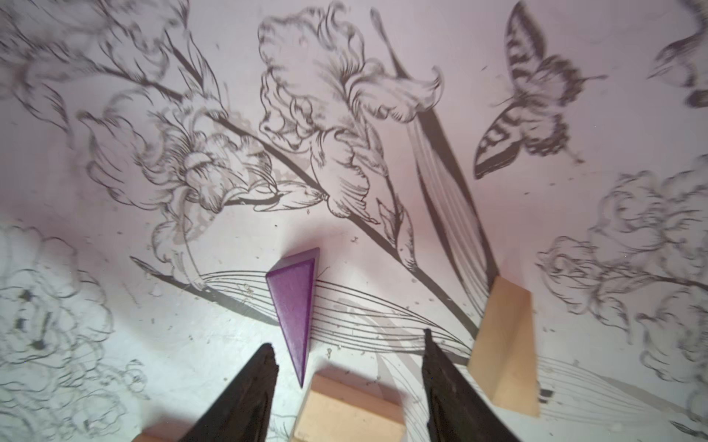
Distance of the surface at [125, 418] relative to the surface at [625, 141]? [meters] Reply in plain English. roughly 0.349m
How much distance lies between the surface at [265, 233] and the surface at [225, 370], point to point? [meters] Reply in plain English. The distance is about 0.084m.
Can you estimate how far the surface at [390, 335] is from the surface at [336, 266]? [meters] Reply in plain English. Estimated: 0.054m.
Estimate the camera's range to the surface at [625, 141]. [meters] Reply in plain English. The surface at [625, 141] sits about 0.153m away.
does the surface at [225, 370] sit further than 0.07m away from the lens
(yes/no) Yes
